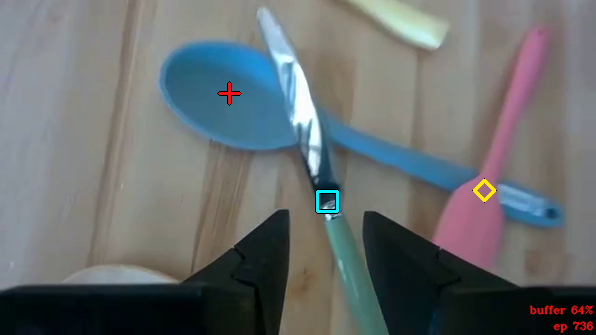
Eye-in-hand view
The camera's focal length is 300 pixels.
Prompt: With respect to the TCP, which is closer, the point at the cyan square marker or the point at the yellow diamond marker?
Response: the point at the cyan square marker

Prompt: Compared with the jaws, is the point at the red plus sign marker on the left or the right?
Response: left

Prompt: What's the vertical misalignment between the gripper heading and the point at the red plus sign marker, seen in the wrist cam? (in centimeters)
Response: 3.8 centimeters up

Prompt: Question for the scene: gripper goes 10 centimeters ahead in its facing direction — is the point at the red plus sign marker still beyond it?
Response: no

